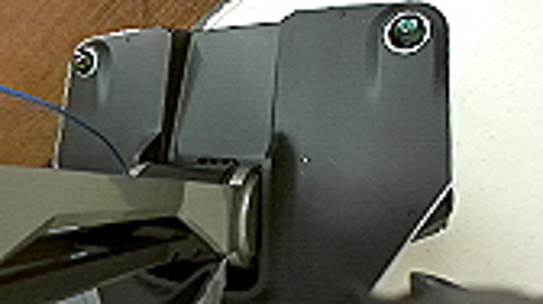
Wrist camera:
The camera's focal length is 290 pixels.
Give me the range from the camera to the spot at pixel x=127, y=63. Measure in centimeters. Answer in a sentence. I'd estimate 51.6cm.
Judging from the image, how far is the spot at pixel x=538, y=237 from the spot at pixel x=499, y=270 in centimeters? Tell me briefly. Roughly 9.6cm in a straight line.
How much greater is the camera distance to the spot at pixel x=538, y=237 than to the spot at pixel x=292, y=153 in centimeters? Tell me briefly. 17.3cm.
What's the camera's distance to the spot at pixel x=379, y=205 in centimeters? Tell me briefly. Roughly 35.7cm.
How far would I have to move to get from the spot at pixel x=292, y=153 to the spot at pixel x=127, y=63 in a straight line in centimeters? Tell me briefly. Approximately 34.6cm.
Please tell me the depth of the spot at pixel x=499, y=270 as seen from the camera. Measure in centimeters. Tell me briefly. 58.0cm, roughly.
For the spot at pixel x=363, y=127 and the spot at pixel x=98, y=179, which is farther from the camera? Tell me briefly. The spot at pixel x=363, y=127.
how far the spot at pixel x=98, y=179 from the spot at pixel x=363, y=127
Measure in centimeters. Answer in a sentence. That's roughly 30.5cm.
